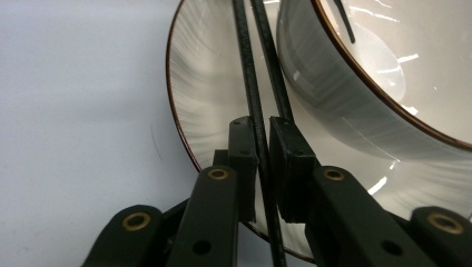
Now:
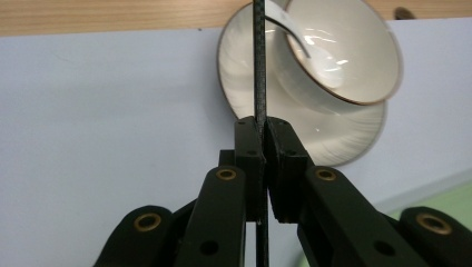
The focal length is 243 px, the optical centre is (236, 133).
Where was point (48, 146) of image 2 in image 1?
out of view
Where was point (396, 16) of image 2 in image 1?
out of view
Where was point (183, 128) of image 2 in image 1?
[100, 169]
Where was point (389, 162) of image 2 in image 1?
out of view
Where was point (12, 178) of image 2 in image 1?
out of view
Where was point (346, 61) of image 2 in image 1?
[415, 57]
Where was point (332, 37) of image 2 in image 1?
[391, 10]
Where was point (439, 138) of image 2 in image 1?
out of view
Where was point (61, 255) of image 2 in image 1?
out of view
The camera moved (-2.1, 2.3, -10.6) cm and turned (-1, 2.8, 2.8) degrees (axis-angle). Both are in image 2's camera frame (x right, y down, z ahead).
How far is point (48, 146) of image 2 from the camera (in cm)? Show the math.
Same point in image 1: out of view, so can't triangulate
Depth by eye ≈ 18.3 cm
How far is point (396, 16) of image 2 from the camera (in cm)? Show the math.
Same point in image 1: out of view, so can't triangulate
Depth by eye ≈ 37.3 cm
